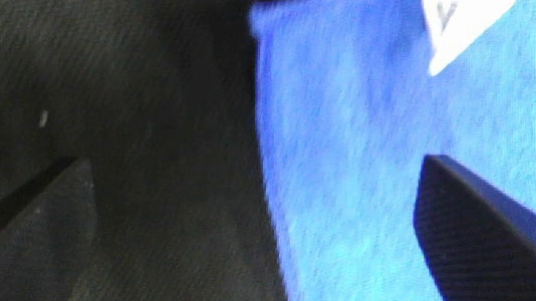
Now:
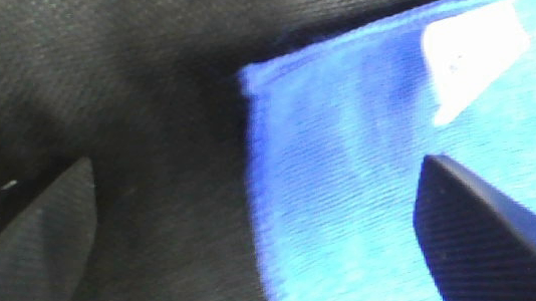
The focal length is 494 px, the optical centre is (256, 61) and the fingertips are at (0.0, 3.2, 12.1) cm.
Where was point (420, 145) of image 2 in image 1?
[413, 93]
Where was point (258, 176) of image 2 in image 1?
[264, 117]
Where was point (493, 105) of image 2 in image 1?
[484, 60]
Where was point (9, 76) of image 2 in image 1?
[44, 19]
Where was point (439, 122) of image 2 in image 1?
[432, 74]
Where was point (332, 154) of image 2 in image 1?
[332, 99]
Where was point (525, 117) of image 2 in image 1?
[515, 72]
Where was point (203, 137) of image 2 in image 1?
[214, 80]
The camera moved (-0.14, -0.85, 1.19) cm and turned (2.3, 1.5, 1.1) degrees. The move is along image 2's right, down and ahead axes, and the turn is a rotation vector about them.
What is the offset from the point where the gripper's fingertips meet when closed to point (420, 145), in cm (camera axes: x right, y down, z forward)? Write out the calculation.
Match in image 1: (413, 93)
Lens distortion: small
Without the rotation = (413, 93) rotated by (-2.3, -1.5, -1.1) degrees = (400, 110)
Shift in y = 110 - 145 = -35 px
Pixels from centre = 110 - 61 = 49 px
Depth = (focal length * move down - pixels from centre * move ahead) / shift = (494 * (-0.85) - 49 * 1.19) / (-35) = (-419.9 - 58.31) / (-35) = -478.21 / (-35) = 13.7 cm
Right of the camera = (x - centre x) * depth / focal length = (420 - 256) * 13.7 / 494 = 4.5 cm
Down from the camera = (y - centre y) * depth / focal length = (145 - 61) * 13.7 / 494 = 2.3 cm
Offset = (right, down, depth) - fingertips = (4.5, 2.3, 13.7) - (0.0, 3.2, 12.1) = (4.5, -0.9, 1.6) cm
Between the fingers? no
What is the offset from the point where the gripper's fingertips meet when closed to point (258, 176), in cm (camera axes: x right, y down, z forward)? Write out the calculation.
Match in image 1: (264, 117)
Lens distortion: small
Without the rotation = (264, 117) rotated by (-2.3, -1.5, -1.1) degrees = (252, 137)
Shift in y = 137 - 176 = -39 px
Pixels from centre = 137 - 61 = 76 px
Depth = (focal length * move down - pixels from centre * move ahead) / shift = (494 * (-0.85) - 76 * 1.19) / (-39) = (-419.9 - 90.44) / (-39) = -510.34 / (-39) = 13.1 cm
Right of the camera = (x - centre x) * depth / focal length = (258 - 256) * 13.1 / 494 = 0.1 cm
Down from the camera = (y - centre y) * depth / focal length = (176 - 61) * 13.1 / 494 = 3.0 cm
Offset = (right, down, depth) - fingertips = (0.1, 3.0, 13.1) - (0.0, 3.2, 12.1) = (0.1, -0.2, 1.0) cm
Between the fingers? maybe
